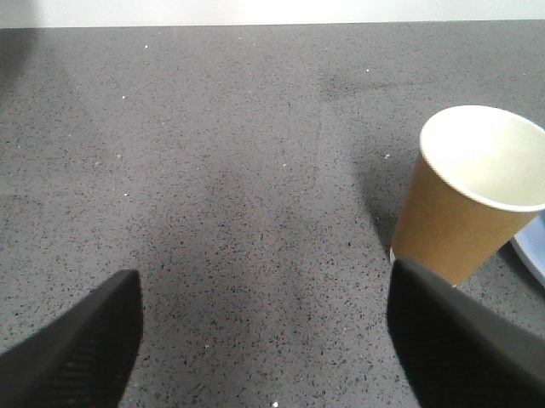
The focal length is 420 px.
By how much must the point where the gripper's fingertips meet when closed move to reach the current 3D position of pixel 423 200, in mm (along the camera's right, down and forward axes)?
(103, -23, 153)

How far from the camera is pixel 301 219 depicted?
15.02 inches

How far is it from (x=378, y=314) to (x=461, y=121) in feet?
0.506

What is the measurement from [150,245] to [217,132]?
0.153 m

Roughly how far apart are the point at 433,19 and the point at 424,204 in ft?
1.482

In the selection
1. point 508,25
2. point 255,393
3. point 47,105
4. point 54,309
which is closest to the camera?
point 255,393

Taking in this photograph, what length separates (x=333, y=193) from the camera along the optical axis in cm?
40.3

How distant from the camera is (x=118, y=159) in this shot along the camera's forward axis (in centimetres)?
42.7

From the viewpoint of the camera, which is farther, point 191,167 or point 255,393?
point 191,167

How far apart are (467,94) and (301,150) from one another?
22.7 cm

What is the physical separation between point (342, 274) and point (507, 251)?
14.5 centimetres

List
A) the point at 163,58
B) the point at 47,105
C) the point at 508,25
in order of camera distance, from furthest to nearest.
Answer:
1. the point at 508,25
2. the point at 163,58
3. the point at 47,105

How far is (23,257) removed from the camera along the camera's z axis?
0.351m

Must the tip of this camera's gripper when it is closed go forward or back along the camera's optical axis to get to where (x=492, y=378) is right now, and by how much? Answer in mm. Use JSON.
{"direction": "back", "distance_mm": 46}

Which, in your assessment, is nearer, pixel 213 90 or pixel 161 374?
pixel 161 374

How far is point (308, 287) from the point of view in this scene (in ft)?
1.106

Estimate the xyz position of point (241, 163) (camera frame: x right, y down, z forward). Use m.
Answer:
(-0.024, -0.025, 0.427)

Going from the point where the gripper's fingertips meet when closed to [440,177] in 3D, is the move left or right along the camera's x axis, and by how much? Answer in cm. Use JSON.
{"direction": "right", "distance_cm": 10.3}

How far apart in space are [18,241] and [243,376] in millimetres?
224

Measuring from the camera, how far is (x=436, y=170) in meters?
0.250

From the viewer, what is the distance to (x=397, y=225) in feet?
1.087

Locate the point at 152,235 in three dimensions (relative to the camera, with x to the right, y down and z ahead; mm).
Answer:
(-98, 41, 367)

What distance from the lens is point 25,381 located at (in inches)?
2.60

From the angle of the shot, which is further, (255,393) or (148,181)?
(148,181)

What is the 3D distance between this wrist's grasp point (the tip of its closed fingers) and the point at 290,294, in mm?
220

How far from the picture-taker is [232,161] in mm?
427

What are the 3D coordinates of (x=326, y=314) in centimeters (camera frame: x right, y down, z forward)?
(4.7, 9.6, 32.3)
